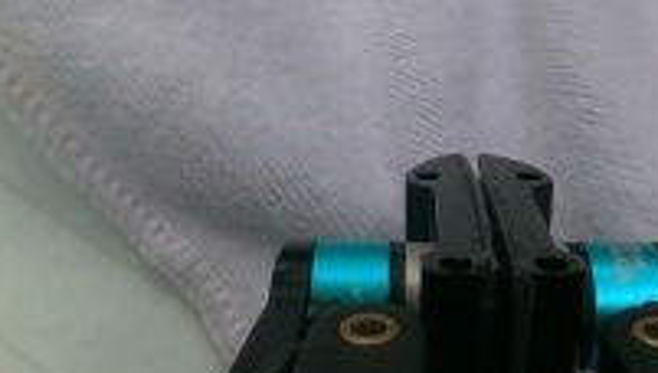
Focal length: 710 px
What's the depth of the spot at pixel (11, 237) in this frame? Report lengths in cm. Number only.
12.1
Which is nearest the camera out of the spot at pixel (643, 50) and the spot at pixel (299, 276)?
spot at pixel (299, 276)
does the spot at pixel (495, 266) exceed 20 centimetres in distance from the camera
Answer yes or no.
no
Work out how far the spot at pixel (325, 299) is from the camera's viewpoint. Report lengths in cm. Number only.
8.2
